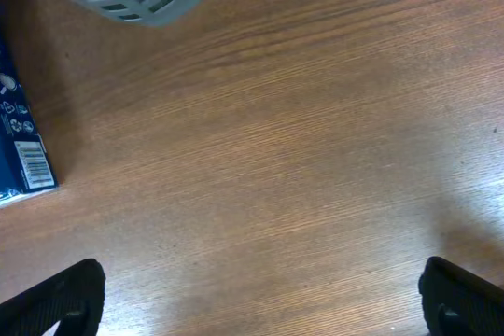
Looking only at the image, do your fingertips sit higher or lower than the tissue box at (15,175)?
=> In the image, the fingertips appear lower than the tissue box at (15,175).
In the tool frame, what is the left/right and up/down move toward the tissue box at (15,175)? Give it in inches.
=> The gripper should go 9.0 inches left and 2.0 inches down.
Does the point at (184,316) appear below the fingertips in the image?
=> Yes.
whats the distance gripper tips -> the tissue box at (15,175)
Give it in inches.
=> Looks like 11.3 inches.
